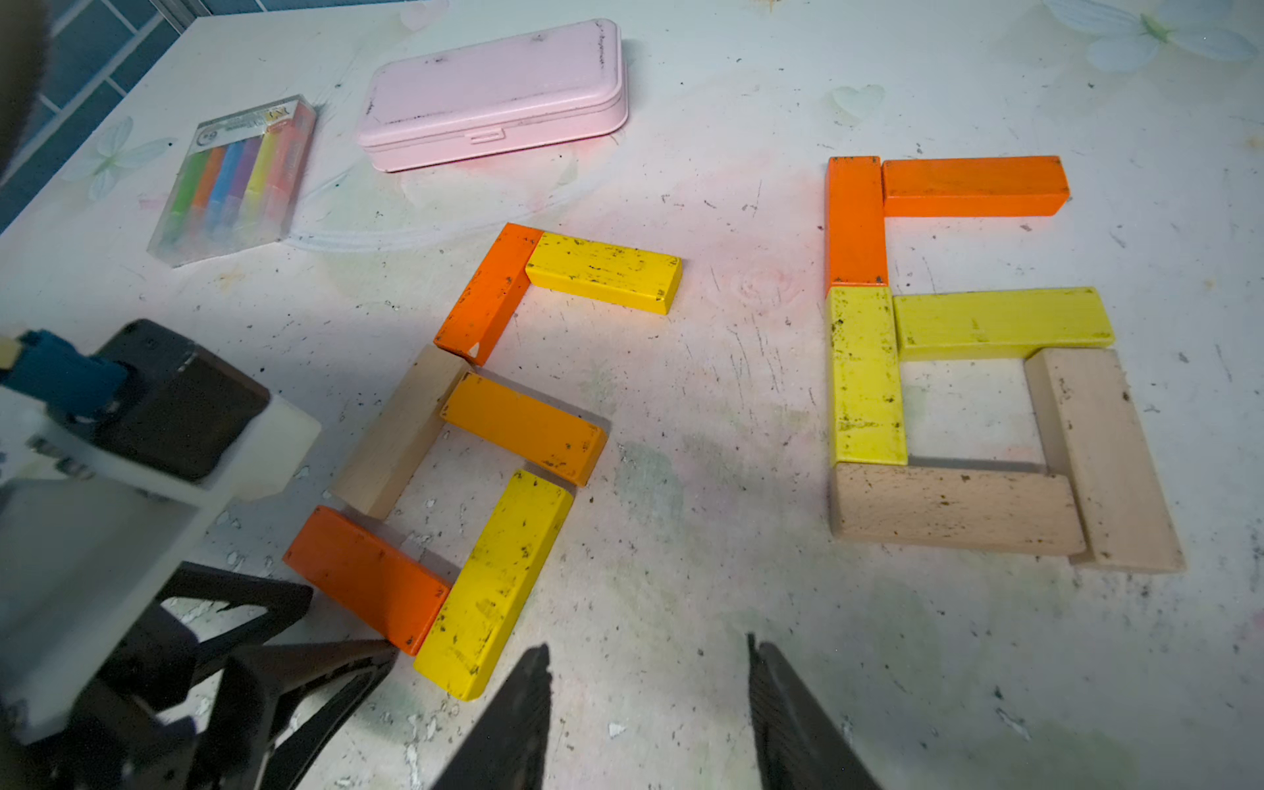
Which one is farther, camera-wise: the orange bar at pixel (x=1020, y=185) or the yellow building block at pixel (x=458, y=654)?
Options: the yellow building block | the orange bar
the orange bar
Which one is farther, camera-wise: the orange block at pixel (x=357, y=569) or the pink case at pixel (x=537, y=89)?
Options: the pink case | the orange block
the pink case
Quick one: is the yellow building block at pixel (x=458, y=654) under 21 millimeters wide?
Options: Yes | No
No
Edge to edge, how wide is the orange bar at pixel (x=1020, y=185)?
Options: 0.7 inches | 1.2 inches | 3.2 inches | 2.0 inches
1.2 inches
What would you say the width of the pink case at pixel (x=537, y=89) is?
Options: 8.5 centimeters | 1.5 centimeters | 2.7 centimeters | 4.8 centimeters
8.5 centimeters
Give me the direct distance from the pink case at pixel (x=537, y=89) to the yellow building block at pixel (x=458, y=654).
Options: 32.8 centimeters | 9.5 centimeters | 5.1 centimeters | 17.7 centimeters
32.8 centimeters
